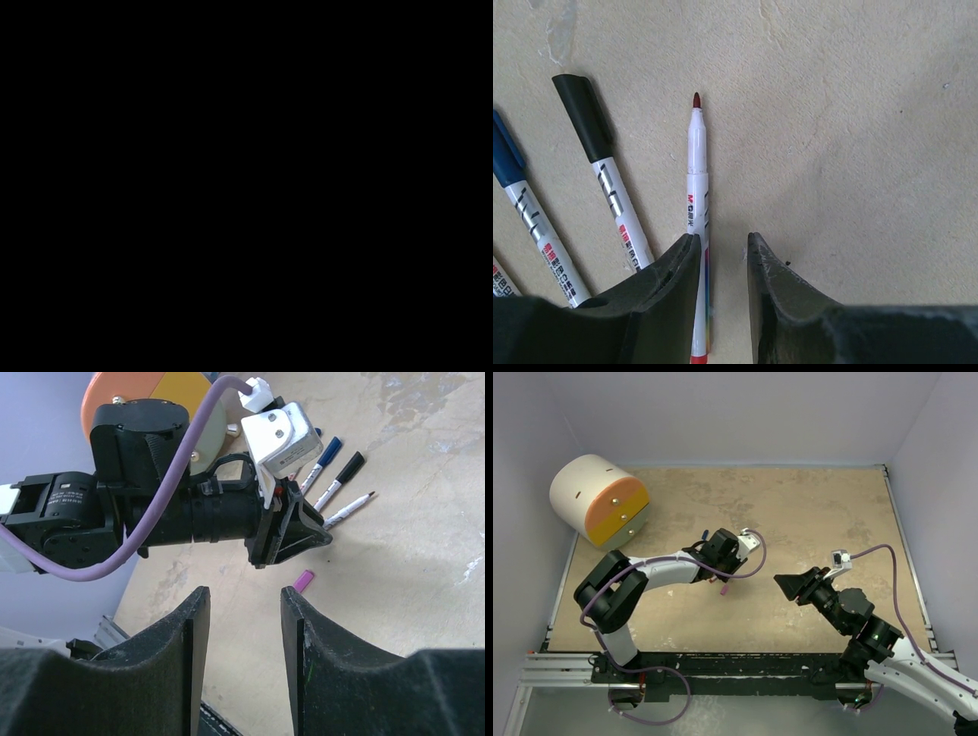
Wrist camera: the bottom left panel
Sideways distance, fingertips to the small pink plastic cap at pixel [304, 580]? 67 mm right
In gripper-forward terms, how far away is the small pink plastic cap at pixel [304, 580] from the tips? 138 mm
